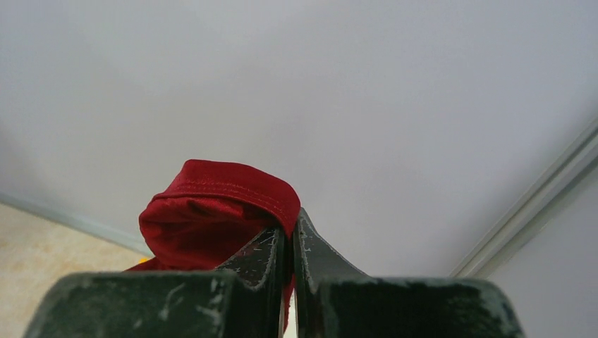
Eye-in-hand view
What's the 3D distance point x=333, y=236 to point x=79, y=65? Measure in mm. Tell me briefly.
Between point x=333, y=236 and point x=79, y=65, the distance is 517 mm.
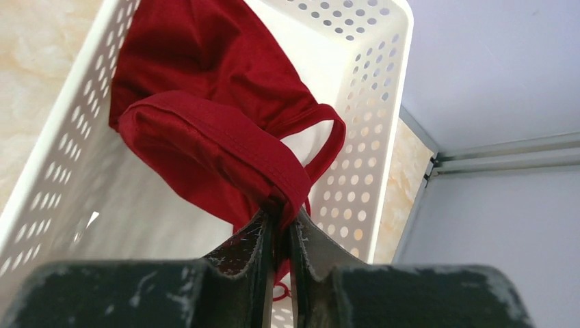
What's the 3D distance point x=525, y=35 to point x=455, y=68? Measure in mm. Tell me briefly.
Between point x=525, y=35 and point x=455, y=68, the distance is 68 mm.
